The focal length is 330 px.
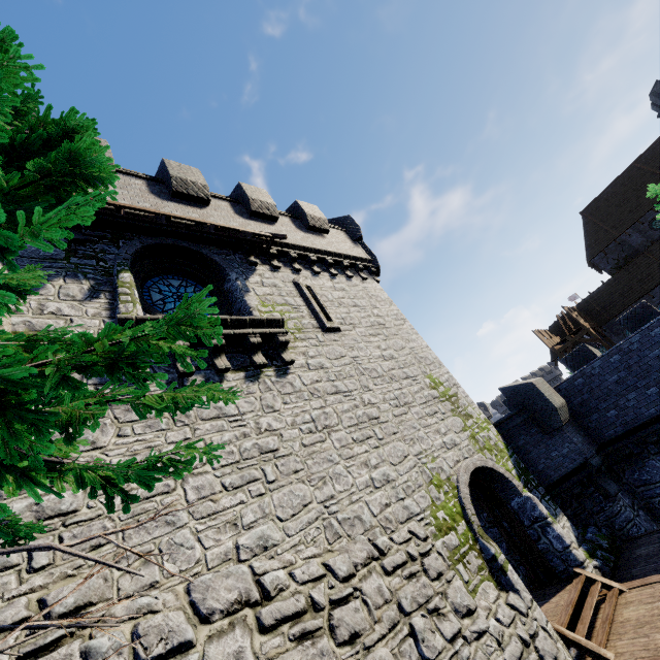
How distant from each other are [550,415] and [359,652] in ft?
35.4

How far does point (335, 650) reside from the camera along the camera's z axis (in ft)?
15.7

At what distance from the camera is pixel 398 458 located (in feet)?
29.0

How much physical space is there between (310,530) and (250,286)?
7.28 m

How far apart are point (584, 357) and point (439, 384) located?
9.56 metres

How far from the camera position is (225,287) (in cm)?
1077

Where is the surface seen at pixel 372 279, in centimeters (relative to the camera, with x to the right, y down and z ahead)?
(212, -248, 1634)

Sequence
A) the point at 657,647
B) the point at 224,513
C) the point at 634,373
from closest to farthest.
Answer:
the point at 224,513 → the point at 657,647 → the point at 634,373

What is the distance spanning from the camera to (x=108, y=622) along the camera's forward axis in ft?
13.4

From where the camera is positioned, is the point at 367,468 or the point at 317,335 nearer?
the point at 367,468

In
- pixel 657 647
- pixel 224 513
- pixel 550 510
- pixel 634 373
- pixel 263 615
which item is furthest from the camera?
pixel 634 373

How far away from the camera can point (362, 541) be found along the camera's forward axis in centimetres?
659

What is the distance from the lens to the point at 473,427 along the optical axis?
11766 mm

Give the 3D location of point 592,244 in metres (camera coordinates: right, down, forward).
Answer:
(28.23, -9.15, 35.50)

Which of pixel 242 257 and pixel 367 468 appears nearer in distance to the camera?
pixel 367 468

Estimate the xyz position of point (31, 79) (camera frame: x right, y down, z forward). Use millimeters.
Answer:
(-2089, -1749, 2309)

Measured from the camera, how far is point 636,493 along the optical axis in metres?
12.6

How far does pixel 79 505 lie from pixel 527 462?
1329 centimetres

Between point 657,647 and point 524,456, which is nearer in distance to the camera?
point 657,647

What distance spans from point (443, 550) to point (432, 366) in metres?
6.94

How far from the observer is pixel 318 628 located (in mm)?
4883

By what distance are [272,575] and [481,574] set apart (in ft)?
17.5

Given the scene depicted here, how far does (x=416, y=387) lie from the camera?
11.7m
